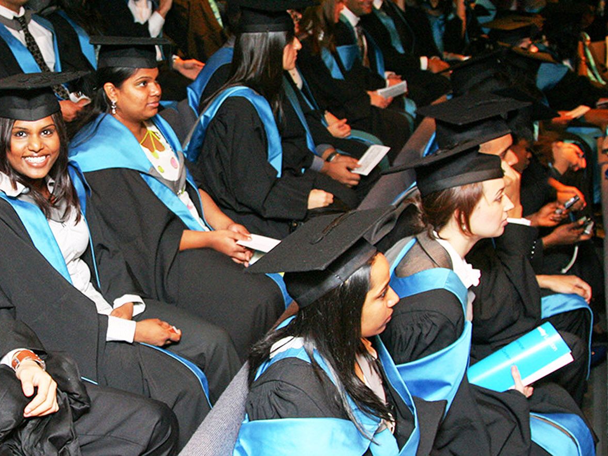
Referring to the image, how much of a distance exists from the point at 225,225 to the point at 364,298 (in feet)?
5.15

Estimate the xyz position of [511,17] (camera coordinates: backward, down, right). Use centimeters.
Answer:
(-540, -154, 152)

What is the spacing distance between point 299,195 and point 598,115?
2946 mm

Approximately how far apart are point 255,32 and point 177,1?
2391 millimetres

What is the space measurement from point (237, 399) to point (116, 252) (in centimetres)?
100

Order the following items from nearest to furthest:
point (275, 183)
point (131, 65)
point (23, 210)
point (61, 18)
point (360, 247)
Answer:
point (360, 247), point (23, 210), point (131, 65), point (275, 183), point (61, 18)

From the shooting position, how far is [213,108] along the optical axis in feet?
11.0

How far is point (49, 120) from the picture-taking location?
2364 mm

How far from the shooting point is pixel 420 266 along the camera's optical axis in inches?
91.0

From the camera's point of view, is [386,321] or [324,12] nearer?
[386,321]

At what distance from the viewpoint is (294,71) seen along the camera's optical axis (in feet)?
13.8

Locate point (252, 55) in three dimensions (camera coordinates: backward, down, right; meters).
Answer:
(-3.43, -0.80, -0.24)

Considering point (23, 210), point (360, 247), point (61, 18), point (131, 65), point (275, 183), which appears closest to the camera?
point (360, 247)

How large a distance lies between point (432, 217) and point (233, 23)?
193 centimetres

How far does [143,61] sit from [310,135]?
132cm

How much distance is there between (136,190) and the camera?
9.48ft

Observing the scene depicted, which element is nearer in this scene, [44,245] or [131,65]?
[44,245]

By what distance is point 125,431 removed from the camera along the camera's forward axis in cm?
202

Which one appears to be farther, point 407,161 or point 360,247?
point 407,161

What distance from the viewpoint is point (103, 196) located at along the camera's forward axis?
2802 mm

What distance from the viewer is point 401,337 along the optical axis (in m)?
2.18

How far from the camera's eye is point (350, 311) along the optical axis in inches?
70.0

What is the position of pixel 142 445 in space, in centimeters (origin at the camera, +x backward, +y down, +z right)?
(-200, 59, -44)
